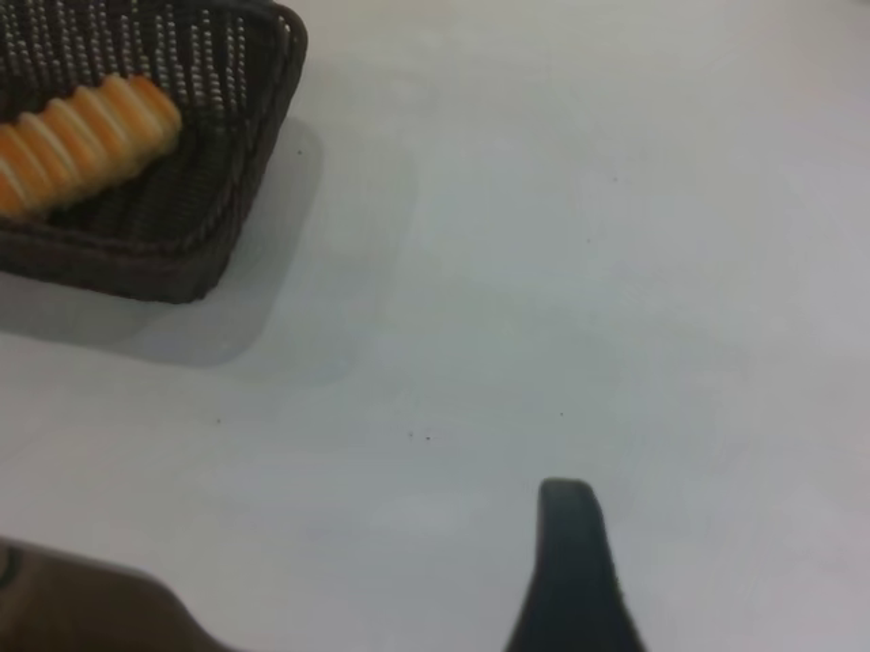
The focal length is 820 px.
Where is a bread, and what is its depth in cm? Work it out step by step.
Location: (91, 139)
Endpoints: (62, 100), (101, 189)
Size in the image = √((101 - 62)² + (189 - 100)²) = 97 px
True size ≈ 5.6 cm
Distance from the camera = focal length × true size / size in the image = 820 × 5.6 / 97 = 47.3 cm
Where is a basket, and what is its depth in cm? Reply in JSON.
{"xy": [133, 250], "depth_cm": 39.2}
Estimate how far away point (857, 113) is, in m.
0.609
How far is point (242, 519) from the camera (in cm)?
43.0
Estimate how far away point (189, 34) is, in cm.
51.6
